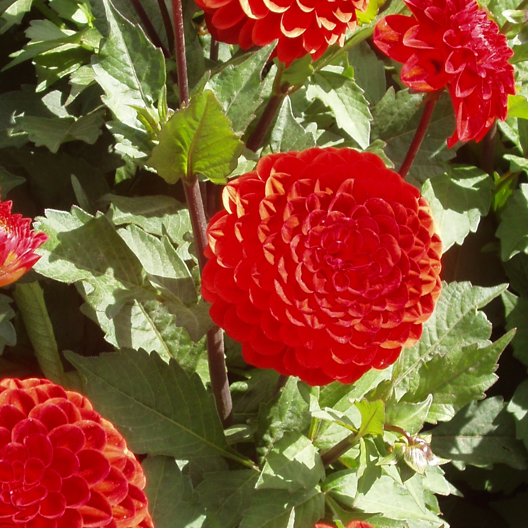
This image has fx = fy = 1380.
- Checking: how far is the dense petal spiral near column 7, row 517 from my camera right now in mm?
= 454
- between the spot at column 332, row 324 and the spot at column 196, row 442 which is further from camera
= spot at column 196, row 442
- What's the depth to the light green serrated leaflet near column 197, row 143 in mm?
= 577
